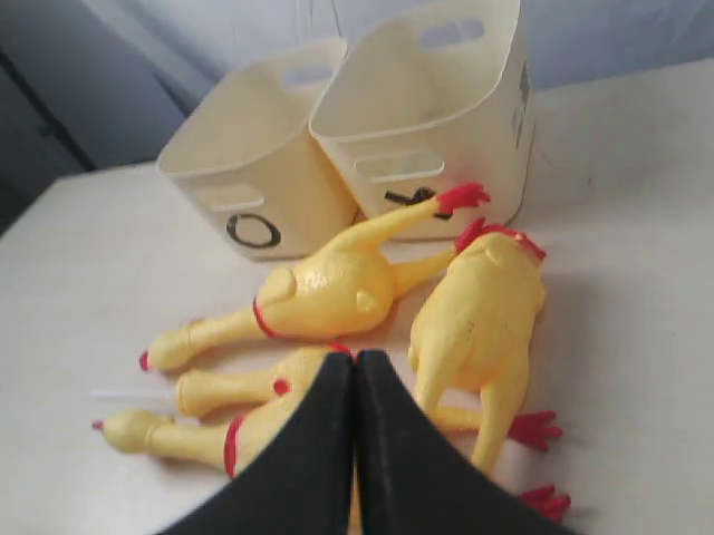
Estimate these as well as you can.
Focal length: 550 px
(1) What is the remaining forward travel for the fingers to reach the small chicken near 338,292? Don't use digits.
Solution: Two hundred ninety-four millimetres
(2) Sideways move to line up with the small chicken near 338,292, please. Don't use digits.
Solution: Left: nine millimetres
